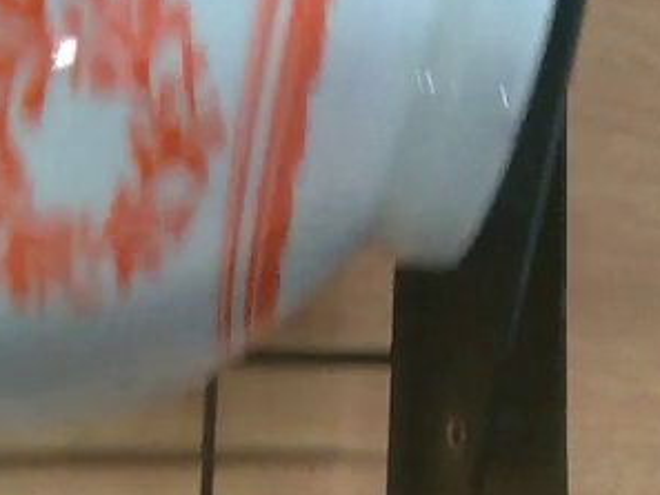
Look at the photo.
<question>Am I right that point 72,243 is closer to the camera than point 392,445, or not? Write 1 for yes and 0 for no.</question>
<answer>1</answer>
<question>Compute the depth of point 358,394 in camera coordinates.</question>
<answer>0.168 m</answer>
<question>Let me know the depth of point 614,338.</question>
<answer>0.191 m</answer>
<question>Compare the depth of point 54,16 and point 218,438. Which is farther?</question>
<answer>point 218,438</answer>
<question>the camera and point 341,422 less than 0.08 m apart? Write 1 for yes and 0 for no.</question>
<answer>0</answer>
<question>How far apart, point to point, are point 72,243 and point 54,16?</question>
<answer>0.017 m</answer>
